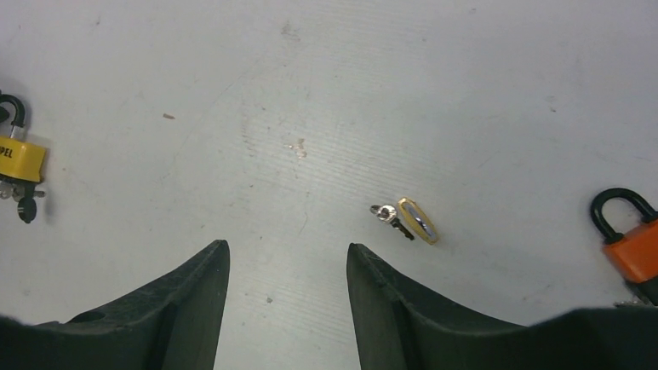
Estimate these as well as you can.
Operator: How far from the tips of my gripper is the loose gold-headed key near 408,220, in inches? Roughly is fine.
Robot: Approx. 6in.
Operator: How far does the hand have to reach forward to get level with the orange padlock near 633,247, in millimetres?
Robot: Approx. 45mm.
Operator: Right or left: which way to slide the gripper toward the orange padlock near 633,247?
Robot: Right.
